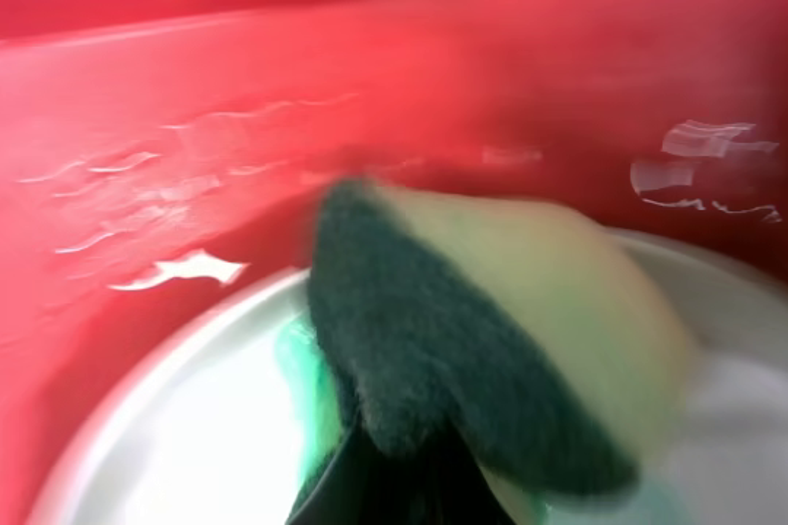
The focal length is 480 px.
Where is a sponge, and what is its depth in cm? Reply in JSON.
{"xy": [501, 334], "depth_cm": 9.5}
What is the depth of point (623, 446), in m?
0.103
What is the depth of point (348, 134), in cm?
9.6
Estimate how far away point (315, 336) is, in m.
0.099
